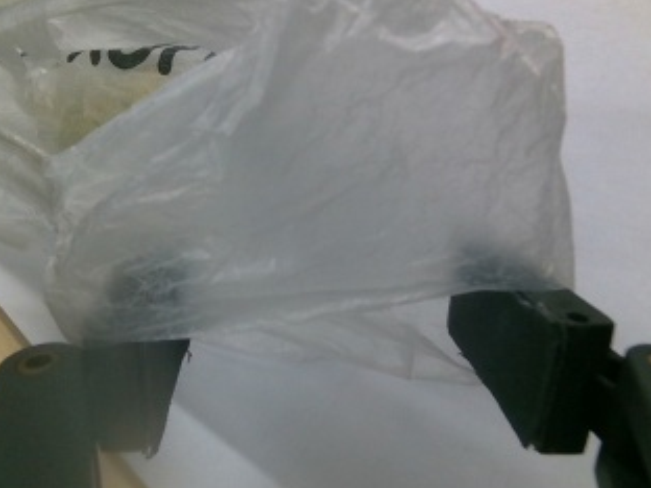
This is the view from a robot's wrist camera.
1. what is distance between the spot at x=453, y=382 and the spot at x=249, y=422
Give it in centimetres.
7.9
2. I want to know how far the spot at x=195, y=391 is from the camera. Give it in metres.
0.186
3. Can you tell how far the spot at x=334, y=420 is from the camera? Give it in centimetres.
17.1
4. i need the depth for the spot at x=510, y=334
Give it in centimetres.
8.5
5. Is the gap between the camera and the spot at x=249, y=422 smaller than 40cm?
Yes.
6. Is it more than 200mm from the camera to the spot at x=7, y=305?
Yes.
